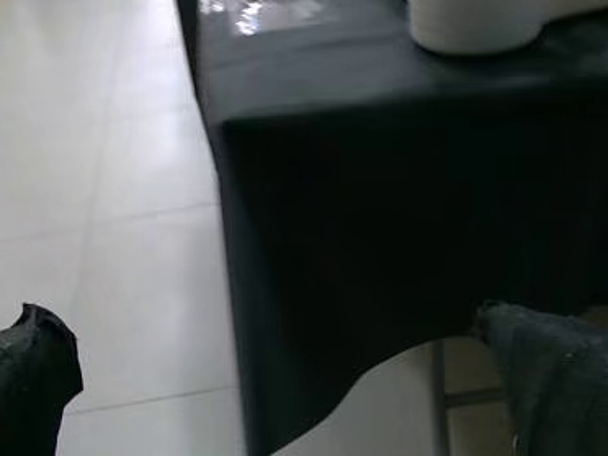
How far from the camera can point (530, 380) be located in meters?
0.094

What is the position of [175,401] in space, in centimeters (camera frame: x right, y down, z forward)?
(-20.1, 26.9, 101.3)

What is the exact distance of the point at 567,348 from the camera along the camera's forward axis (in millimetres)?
86

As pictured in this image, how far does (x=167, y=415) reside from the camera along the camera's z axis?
3.253 feet

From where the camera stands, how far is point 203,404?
39.55 inches

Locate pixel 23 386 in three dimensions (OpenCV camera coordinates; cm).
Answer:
(-3.6, 2.0, 8.1)

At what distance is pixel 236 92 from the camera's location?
0.307 meters

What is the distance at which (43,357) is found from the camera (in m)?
0.088

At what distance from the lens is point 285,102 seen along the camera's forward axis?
291mm

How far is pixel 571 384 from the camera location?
8.4cm

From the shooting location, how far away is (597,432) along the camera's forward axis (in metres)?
0.079

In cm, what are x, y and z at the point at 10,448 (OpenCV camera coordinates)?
(-3.5, 2.6, 7.5)
